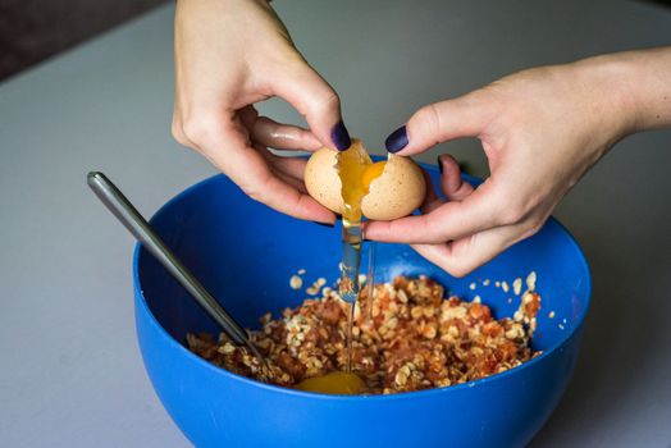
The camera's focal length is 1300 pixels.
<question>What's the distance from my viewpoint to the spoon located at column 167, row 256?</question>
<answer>66.2 cm.</answer>
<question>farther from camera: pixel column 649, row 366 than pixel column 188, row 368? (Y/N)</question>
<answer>Y.</answer>
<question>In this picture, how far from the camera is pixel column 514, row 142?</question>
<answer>65.5 cm.</answer>
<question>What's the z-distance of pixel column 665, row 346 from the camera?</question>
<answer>75.9 cm.</answer>
